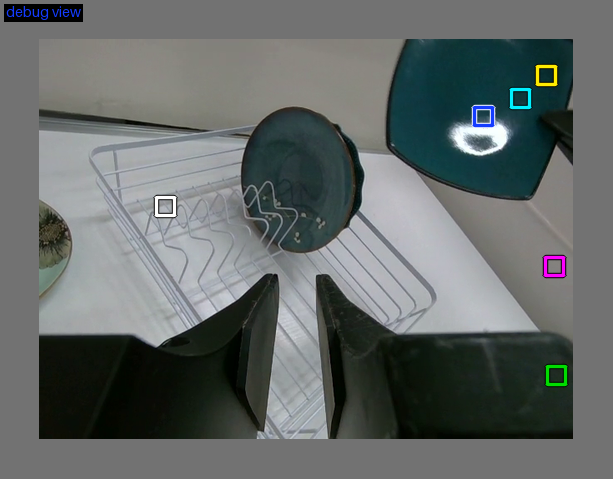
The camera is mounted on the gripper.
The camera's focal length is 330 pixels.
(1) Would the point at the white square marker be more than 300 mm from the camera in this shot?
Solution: Yep.
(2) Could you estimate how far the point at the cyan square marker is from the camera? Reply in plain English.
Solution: About 322 mm.
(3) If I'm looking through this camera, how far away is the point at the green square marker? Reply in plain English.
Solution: The depth is 31 mm.
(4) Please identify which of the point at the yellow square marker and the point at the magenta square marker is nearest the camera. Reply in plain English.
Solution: The point at the yellow square marker is the nearer one.
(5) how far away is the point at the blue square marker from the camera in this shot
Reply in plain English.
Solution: Somewhere near 314 mm.
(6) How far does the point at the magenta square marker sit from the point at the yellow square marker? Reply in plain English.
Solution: About 563 mm apart.
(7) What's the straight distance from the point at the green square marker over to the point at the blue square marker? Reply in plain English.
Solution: Straight line: 346 mm.
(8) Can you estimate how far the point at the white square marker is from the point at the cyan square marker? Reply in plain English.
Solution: They're about 484 mm apart.
